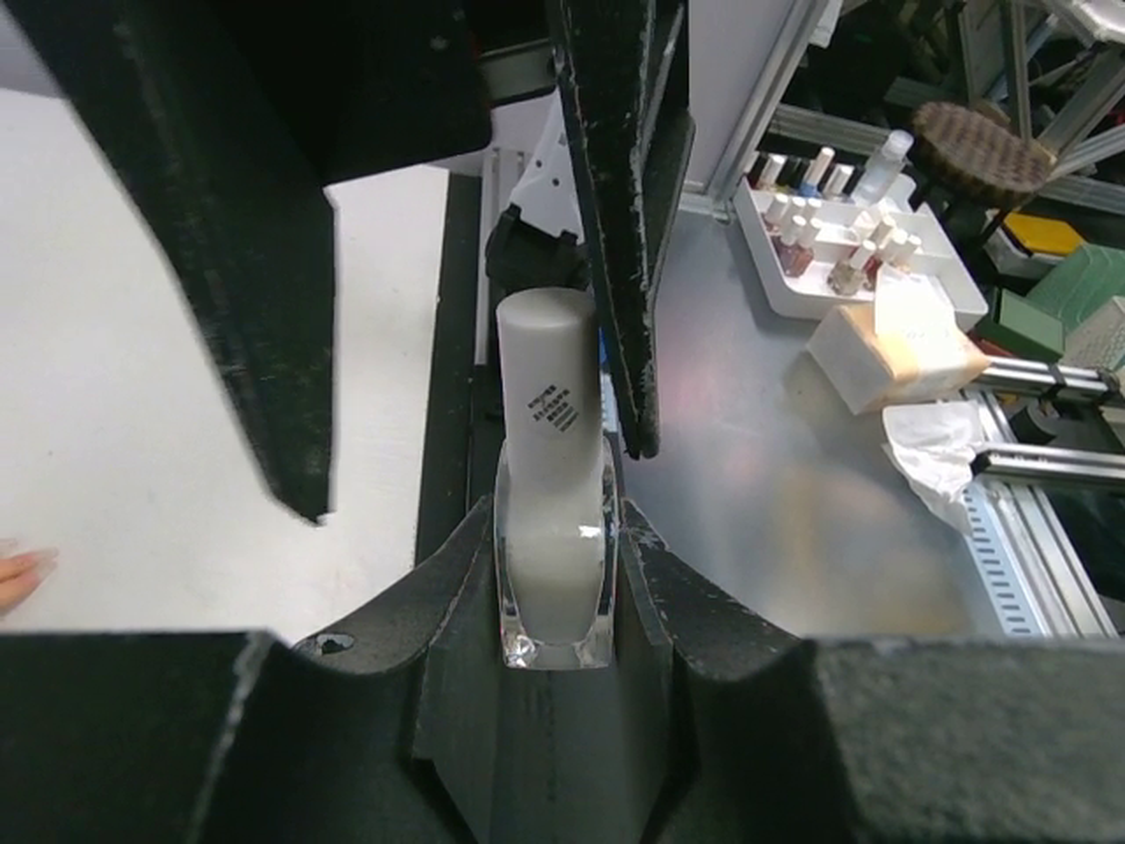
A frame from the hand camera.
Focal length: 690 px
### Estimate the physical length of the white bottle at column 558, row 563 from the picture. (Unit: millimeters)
66 mm

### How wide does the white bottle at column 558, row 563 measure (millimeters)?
19 mm

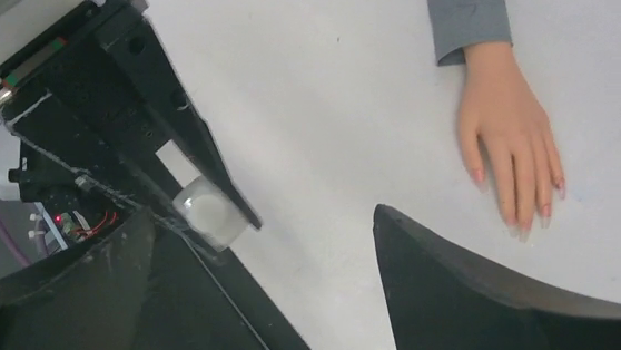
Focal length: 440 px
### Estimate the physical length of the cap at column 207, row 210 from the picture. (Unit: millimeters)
35 mm

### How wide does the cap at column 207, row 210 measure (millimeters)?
22 mm

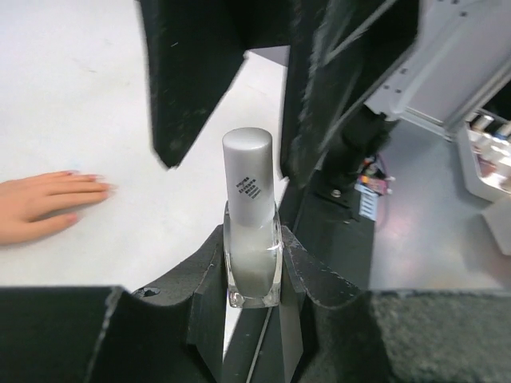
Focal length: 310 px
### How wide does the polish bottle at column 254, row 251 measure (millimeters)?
21 mm

